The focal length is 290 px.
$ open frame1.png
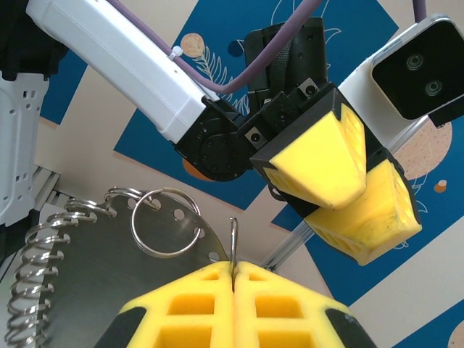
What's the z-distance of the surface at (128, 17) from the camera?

Around 25.9 cm.

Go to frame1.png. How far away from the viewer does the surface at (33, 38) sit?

Around 28.2 cm.

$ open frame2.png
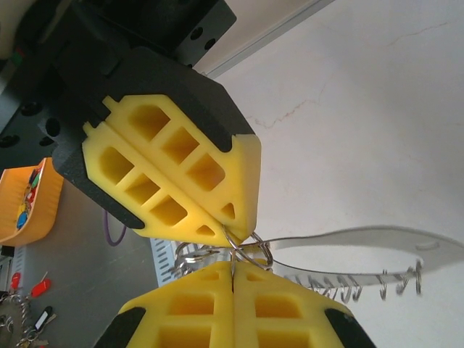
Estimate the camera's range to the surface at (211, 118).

Around 8.4 cm.

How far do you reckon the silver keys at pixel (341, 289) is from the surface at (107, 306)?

Around 38.9 cm.

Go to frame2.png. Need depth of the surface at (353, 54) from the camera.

Around 50.6 cm.

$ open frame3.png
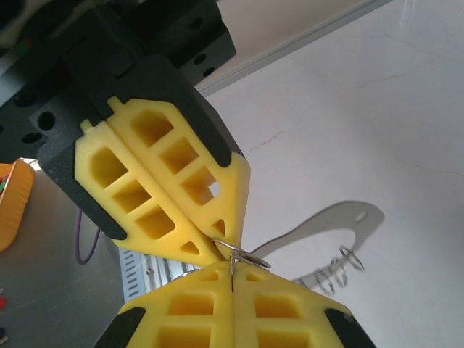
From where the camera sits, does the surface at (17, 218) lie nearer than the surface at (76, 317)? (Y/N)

N.

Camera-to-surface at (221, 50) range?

Around 13.0 cm.

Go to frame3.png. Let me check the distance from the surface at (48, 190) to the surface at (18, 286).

Around 21.6 cm.

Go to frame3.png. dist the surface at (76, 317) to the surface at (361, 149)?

Around 55.2 cm.

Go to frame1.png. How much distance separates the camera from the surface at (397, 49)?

Around 15.3 cm.

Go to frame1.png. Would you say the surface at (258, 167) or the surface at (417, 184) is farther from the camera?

The surface at (417, 184).

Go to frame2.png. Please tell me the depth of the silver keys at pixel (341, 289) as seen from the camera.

Around 35.6 cm.

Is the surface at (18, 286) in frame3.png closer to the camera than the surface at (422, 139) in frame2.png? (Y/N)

N.

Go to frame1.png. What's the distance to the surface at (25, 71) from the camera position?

Around 29.7 cm.

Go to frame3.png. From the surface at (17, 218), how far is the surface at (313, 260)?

Around 62.8 cm.

